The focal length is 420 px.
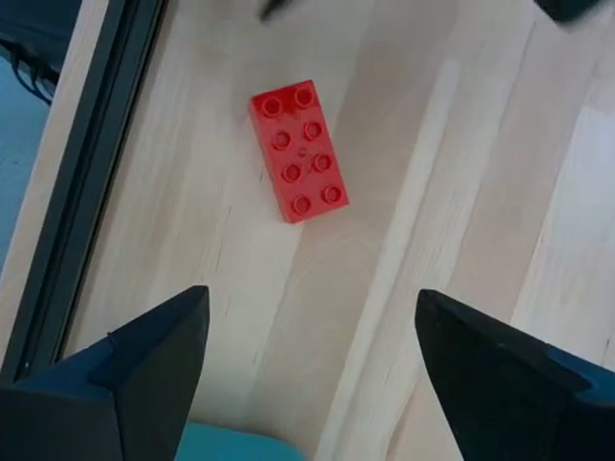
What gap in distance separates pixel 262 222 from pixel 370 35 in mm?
116

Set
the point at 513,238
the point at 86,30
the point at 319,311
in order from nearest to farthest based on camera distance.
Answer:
the point at 86,30 < the point at 319,311 < the point at 513,238

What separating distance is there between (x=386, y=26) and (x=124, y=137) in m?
0.15

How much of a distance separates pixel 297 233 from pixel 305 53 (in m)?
0.10

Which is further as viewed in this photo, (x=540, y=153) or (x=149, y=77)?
(x=540, y=153)

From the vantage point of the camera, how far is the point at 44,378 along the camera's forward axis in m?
0.06

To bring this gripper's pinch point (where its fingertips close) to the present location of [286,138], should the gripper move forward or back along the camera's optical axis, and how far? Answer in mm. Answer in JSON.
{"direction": "forward", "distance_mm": 97}

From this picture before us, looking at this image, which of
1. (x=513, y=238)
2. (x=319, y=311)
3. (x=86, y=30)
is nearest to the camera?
(x=86, y=30)

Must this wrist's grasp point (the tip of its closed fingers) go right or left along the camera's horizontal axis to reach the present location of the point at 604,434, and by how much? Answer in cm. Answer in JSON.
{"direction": "right", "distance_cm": 3.5}

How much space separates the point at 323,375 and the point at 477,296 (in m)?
0.10

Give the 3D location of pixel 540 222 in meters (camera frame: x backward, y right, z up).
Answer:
(-0.257, 0.138, 0.005)

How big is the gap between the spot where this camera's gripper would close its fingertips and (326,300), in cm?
12.2

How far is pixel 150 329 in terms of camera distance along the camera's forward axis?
76 millimetres

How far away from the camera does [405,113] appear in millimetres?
233

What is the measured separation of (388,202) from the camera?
235 millimetres

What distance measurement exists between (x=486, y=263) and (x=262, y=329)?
0.448 ft

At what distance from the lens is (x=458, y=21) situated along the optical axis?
0.24 meters

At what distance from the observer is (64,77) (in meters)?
0.19

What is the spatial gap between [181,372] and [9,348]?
6.03 inches

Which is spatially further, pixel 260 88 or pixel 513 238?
pixel 513 238

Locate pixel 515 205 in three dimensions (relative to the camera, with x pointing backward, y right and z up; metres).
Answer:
(-0.253, 0.122, 0.015)

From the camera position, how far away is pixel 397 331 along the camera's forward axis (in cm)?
24.1

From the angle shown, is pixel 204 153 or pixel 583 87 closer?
pixel 204 153

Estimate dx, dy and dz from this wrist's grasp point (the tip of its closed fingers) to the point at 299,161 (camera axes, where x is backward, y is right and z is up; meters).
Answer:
(-0.099, -0.006, 0.055)

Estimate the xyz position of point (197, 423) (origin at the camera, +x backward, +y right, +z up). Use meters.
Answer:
(-0.217, -0.059, -0.104)

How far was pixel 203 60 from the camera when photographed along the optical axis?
8.14 inches

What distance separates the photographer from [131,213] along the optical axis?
0.20 metres
